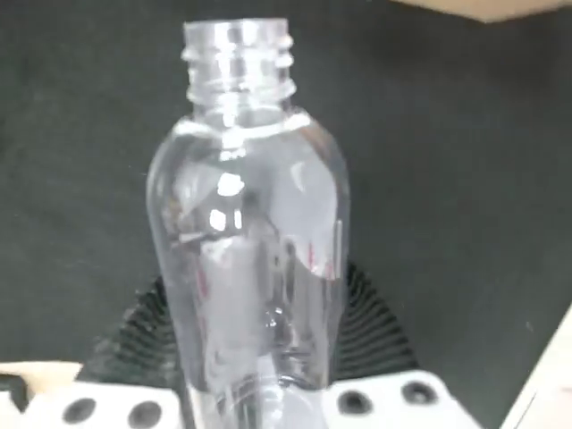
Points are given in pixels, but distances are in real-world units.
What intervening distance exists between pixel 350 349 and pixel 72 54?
0.476 ft

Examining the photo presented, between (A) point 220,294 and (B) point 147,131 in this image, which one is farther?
(B) point 147,131

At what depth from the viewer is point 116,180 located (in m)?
0.166

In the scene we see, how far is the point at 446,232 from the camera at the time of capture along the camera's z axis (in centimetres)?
19.2

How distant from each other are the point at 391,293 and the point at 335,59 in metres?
0.111

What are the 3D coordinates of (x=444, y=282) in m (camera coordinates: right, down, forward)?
(0.074, 0.033, 0.198)

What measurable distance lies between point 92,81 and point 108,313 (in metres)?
0.099

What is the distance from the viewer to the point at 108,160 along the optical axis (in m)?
0.164

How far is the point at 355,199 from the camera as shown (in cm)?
18.2

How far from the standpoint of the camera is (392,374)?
0.085 metres

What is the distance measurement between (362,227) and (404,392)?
0.111m

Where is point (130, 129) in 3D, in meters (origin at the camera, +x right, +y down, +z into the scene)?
(-0.065, -0.034, 0.161)

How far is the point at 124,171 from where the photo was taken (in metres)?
0.165

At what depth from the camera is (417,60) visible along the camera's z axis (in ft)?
0.552

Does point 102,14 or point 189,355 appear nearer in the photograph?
point 189,355

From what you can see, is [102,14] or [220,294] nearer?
[220,294]

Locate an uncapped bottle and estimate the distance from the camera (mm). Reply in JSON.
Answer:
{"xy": [246, 224], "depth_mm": 93}

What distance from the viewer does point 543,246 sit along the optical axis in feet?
0.660
